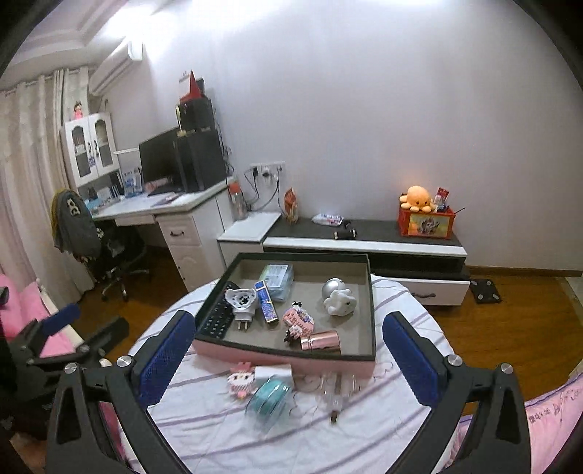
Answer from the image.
> Pixel (x=189, y=239) and pixel (x=316, y=72): distance?
A) 709 mm
B) 1241 mm
B
> Which object, pixel (x=315, y=82) or pixel (x=350, y=280), has more distance to the camera?
A) pixel (x=315, y=82)
B) pixel (x=350, y=280)
A
> Based on this photo, what's the distance between pixel (x=291, y=397) and pixel (x=165, y=164)?
A) 1091 mm
B) 1726 mm
B
> Pixel (x=350, y=280) and pixel (x=315, y=82): distance?
A) 1210 mm
B) 2657 mm
A
> checking depth order, pixel (x=189, y=239) or pixel (x=317, y=221) nearer the camera?
A) pixel (x=189, y=239)
B) pixel (x=317, y=221)
A
